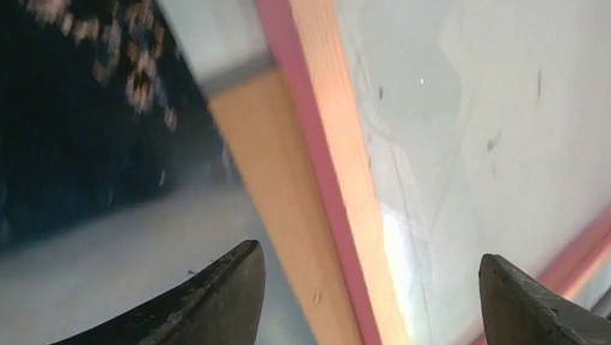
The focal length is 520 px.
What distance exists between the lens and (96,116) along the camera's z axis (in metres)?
0.150

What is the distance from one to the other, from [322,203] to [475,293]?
153 millimetres

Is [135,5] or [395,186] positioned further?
[395,186]

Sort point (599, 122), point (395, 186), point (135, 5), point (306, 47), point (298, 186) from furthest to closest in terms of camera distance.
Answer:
point (599, 122) → point (395, 186) → point (298, 186) → point (306, 47) → point (135, 5)

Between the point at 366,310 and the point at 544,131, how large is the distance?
0.528 ft

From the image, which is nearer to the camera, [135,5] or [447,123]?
[135,5]

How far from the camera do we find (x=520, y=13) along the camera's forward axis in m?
0.249

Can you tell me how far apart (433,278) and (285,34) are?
0.544 feet

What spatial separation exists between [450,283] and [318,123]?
153 mm

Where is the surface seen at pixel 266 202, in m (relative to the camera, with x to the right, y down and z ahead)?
(-0.014, 0.011, 0.193)

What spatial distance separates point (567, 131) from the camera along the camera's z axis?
0.317 meters

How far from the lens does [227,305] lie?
11.3 centimetres

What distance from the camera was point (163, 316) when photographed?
99 mm

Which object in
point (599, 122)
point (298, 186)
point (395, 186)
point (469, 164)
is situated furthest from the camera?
point (599, 122)

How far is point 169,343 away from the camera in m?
0.086

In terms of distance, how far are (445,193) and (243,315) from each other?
0.161 metres

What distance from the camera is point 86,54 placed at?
0.144 m

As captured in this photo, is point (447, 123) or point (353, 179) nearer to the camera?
point (353, 179)

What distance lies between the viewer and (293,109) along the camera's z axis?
0.187 m

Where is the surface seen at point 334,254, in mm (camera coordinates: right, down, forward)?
(13, 36, 222)

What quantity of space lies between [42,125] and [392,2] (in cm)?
12.8

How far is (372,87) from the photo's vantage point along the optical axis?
0.678ft

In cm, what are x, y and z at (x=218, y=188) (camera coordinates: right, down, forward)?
(-2.9, 0.6, 17.9)
